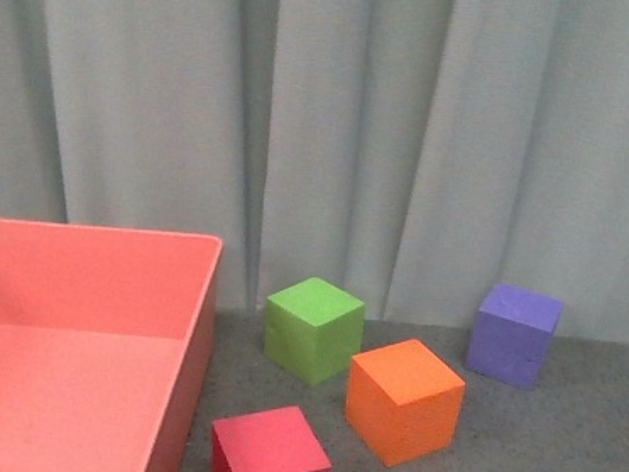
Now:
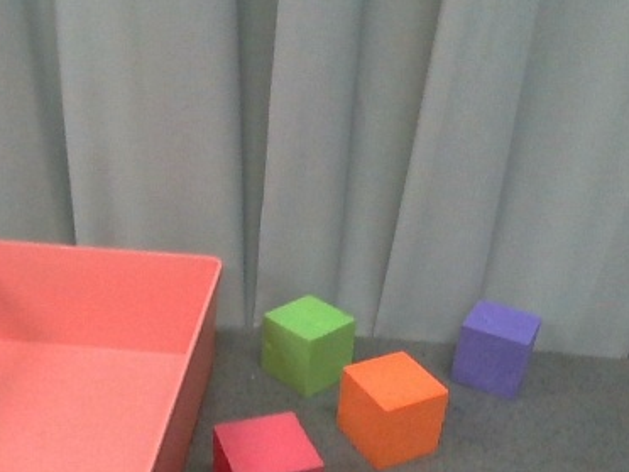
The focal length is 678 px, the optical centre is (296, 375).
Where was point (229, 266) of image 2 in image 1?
[230, 246]
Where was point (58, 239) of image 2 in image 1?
[48, 217]
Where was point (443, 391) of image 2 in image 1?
[459, 383]
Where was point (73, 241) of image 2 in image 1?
[64, 219]
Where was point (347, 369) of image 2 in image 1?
[356, 358]
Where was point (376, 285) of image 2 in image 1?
[386, 266]
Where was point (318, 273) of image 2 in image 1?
[325, 254]
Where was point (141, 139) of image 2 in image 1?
[135, 109]
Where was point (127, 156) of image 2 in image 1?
[121, 127]
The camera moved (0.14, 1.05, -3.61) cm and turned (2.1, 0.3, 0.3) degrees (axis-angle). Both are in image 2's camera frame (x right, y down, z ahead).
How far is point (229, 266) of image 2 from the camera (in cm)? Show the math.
Same point in image 1: (230, 246)
Lens distortion: small
Without the rotation = (230, 246) rotated by (-2.1, -0.3, -0.3) degrees = (226, 272)
Shift in y = 272 - 266 = 6 px, too small to triangulate
Depth ≈ 67.3 cm
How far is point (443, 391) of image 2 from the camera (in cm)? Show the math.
Same point in image 1: (459, 383)
Lens distortion: small
Without the rotation = (459, 383) rotated by (-2.1, -0.3, -0.3) degrees = (456, 407)
Shift in y = 407 - 391 = 16 px
Pixels from centre = 407 - 375 = 32 px
Depth = (focal length * move down - pixels from centre * move ahead) / shift = (678 * 1.05 - 32 * (-3.61)) / 16 = (711.9 - (-115.52)) / 16 = 827.42 / 16 = 51.7 cm
